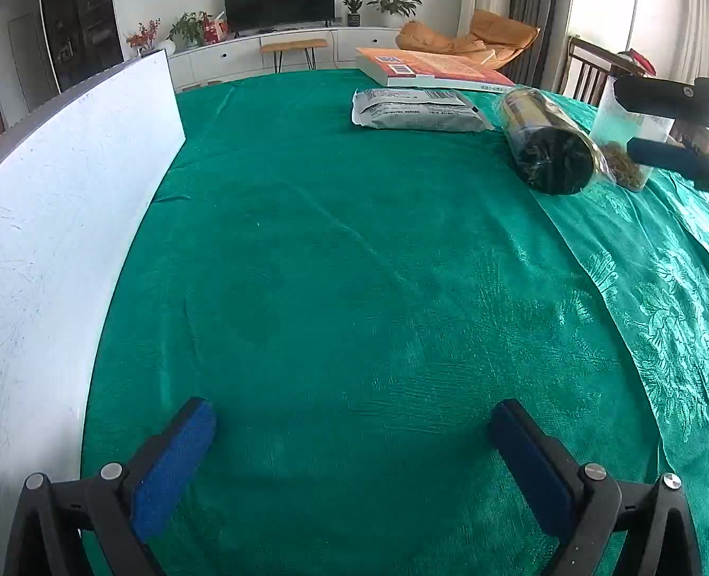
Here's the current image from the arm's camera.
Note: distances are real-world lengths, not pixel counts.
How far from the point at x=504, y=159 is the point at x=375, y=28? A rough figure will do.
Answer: 262 cm
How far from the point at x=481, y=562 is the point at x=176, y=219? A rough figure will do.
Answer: 23 cm
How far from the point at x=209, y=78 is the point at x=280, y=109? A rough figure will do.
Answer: 258 cm
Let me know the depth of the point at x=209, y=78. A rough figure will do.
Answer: 205 cm
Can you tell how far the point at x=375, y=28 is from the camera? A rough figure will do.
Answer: 197 cm
